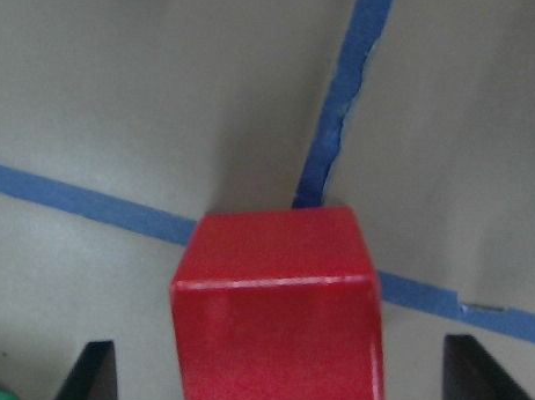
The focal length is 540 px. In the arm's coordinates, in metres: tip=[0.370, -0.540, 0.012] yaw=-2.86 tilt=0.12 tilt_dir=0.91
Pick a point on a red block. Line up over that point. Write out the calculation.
Red block: at (275, 331)
Spot straight below the gripper: (275, 349)
Gap right in the image: about 0.001 m
Gap up in the image: about 0.023 m
Image right, in the arm's axes = (cos(yaw), sin(yaw)) = (cos(-2.86), sin(-2.86)) = (-0.961, -0.278)
Image up, in the arm's axes = (-sin(yaw), cos(yaw)) = (0.278, -0.961)
Move = gap right * image right + gap up * image up = 0.001 * (-0.961, -0.278) + 0.023 * (0.278, -0.961) = (0.005, -0.022) m
Goal = tip + move = (0.370, -0.540) + (0.005, -0.022) = (0.375, -0.562) m
Length of the move = sqrt(0.005^2 + (-0.022)^2) = 0.023 m
Lined up already (within 0.02 m)? 0.023 >= 0.02, so no
